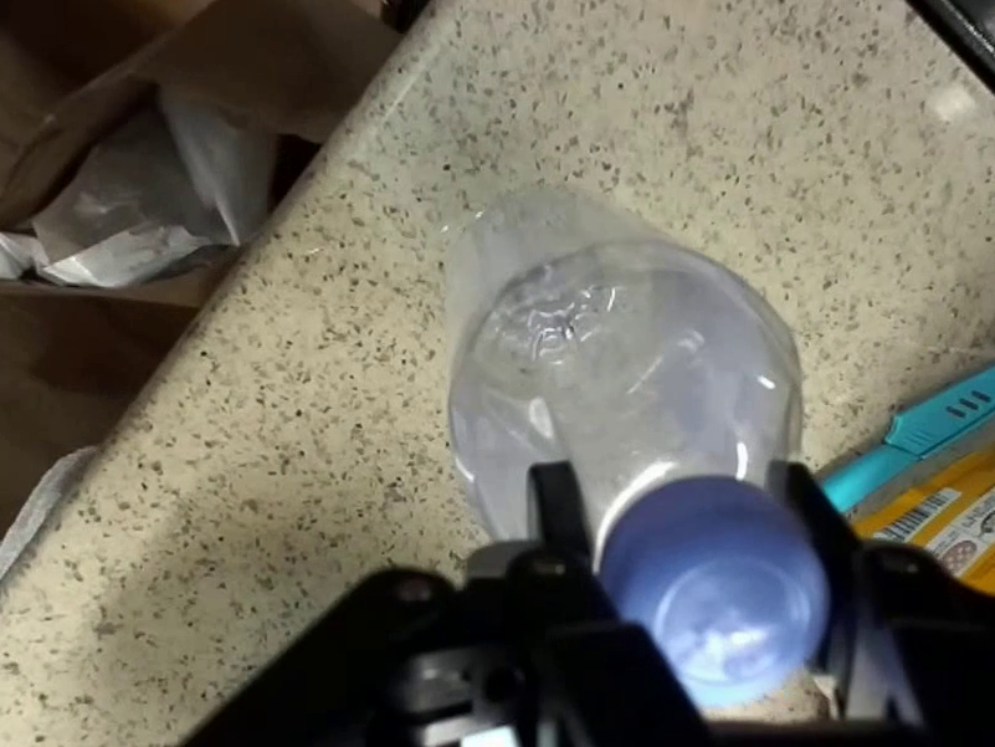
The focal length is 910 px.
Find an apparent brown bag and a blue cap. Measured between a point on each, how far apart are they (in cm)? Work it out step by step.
Apparent brown bag: at (295, 68), depth ≈ 74.6 cm
Blue cap: at (723, 604), depth ≈ 13.7 cm
Difference across the image ≈ 39.1 cm
Depth difference = 74.6 − 13.7 = 60.9 cm
Distance = √(difference across the image² + depth difference²) = √(39.1² + 60.9²) = 72.4 cm
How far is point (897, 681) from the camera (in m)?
0.099
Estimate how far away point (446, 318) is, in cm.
40.5
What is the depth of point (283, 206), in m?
0.389
